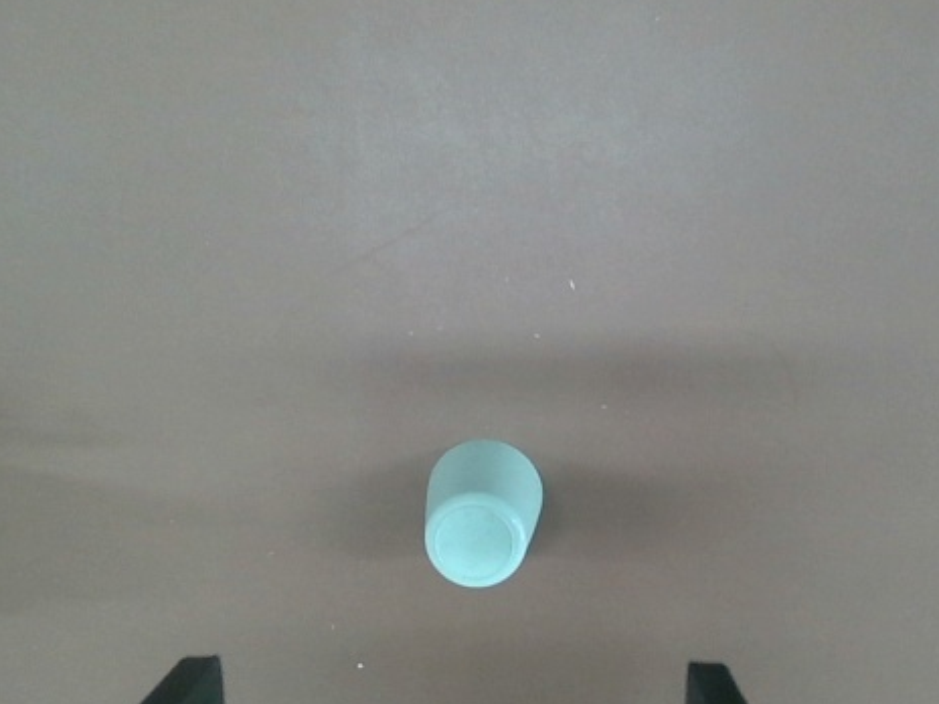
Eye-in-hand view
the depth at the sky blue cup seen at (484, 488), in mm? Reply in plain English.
In camera coordinates, the sky blue cup seen at (484, 488) has a depth of 443 mm.

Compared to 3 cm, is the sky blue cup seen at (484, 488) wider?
yes

